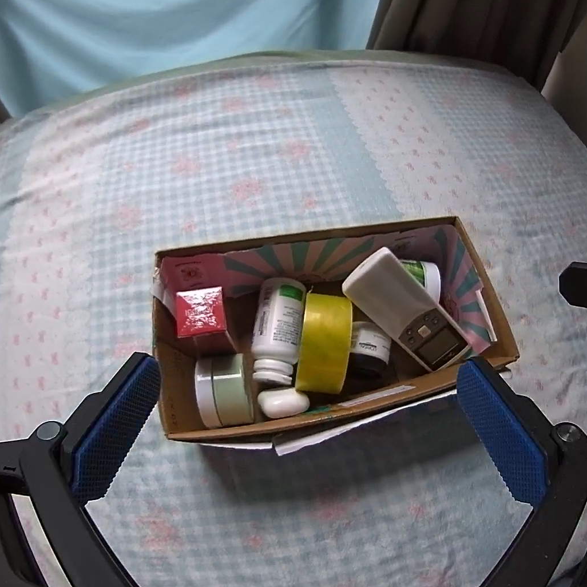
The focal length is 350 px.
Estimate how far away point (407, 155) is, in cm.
53.8
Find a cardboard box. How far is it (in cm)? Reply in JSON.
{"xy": [190, 266], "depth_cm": 33.5}
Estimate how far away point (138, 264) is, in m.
0.41
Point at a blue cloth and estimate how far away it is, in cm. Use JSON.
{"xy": [67, 0], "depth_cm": 54.8}
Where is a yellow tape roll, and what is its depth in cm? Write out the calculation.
Location: (327, 316)
Opposite edges: (319, 391), (331, 295)
Size in the image = √((331 - 319)² + (391 - 295)²) = 97 px
Real size ≈ 8.8 cm
Distance from the camera = focal length × real size / size in the image = 350 × 8.8 / 97 = 31.8 cm
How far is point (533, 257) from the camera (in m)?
0.46
